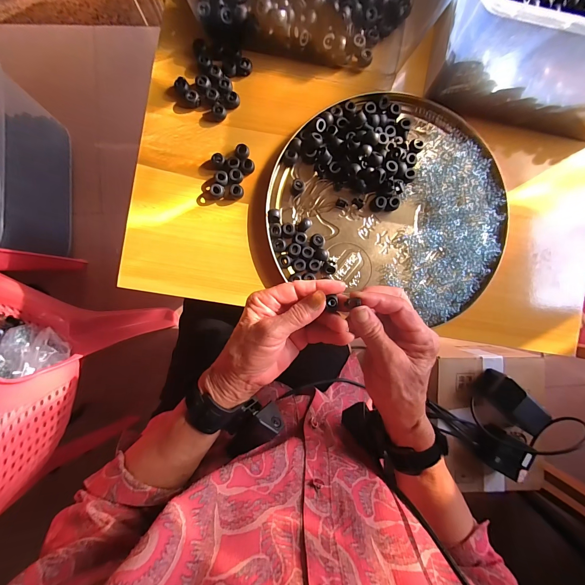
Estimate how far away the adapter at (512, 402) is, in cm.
55.6
